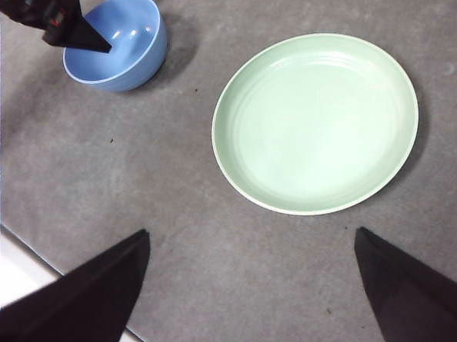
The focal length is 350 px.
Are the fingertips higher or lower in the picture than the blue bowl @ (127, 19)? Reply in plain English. The fingertips are lower in the picture.
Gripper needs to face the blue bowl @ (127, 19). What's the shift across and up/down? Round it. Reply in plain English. The lateral and vertical move bringing the gripper in line with the blue bowl is 7 inches left and 3 inches up.
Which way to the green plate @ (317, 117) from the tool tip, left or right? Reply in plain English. The lateral correction needed for the green plate is to the right.
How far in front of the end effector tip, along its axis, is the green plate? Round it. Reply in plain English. The approach-axis offset between the TCP and the green plate is 10 inches.
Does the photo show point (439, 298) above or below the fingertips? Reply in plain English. In the photo, point (439, 298) is below the fingertips.
